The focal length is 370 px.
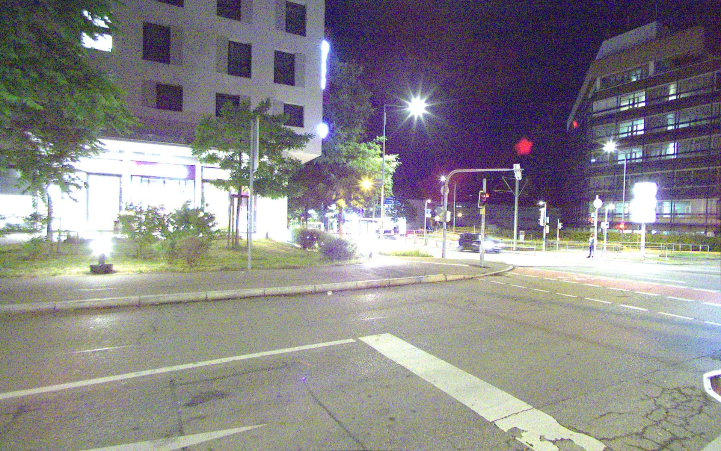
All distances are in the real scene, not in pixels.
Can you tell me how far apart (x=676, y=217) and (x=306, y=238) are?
54.6 m

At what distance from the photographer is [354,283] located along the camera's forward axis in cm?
866

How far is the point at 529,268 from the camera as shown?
14070 mm

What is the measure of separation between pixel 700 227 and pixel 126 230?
63.0 metres

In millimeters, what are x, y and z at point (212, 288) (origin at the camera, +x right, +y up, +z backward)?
(-2831, -1090, -6945)

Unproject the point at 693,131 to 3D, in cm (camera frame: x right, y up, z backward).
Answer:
(4262, 1201, -4777)

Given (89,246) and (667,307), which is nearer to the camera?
(667,307)

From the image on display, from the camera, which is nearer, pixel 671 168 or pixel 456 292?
pixel 456 292

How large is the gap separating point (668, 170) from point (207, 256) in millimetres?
59967

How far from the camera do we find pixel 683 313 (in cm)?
682

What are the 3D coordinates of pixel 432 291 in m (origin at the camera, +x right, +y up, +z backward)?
(1.55, -1.35, -8.27)

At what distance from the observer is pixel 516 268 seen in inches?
543

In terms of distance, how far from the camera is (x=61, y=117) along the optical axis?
33.0 ft

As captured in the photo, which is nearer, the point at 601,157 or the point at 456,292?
the point at 456,292

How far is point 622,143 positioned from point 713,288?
5521 centimetres

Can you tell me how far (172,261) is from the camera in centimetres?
970

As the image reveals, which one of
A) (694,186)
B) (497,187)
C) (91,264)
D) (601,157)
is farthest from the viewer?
(601,157)

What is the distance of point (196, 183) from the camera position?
19.4m

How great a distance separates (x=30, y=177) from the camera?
325 inches

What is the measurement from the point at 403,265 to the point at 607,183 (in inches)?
2274

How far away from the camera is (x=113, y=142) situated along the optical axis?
16557 mm

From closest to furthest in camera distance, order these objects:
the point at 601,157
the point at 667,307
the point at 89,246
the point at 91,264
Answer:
the point at 667,307, the point at 91,264, the point at 89,246, the point at 601,157

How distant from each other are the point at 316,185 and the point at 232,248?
18985 millimetres
